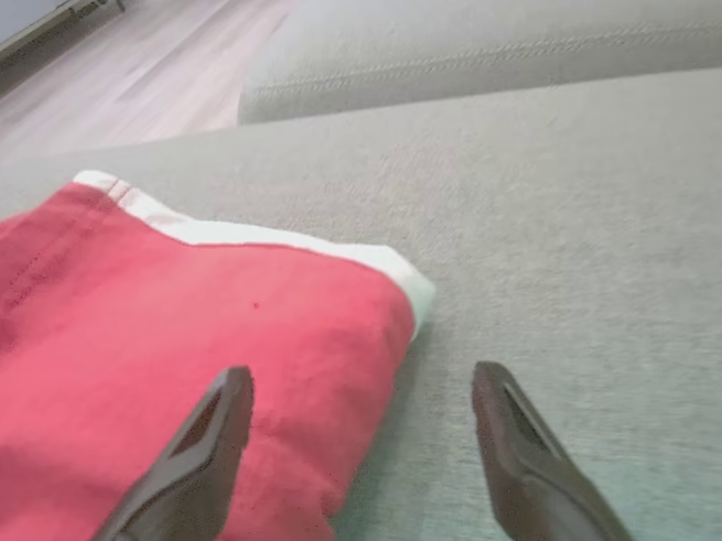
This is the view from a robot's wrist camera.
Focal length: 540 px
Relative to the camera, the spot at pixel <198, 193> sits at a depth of 325 millimetres.
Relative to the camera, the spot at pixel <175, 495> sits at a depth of 72 millimetres.
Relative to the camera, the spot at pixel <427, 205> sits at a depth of 251 millimetres.
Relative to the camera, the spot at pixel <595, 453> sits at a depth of 143 millimetres.
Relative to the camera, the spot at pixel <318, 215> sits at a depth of 269 millimetres.
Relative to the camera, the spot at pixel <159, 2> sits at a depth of 2833 millimetres.
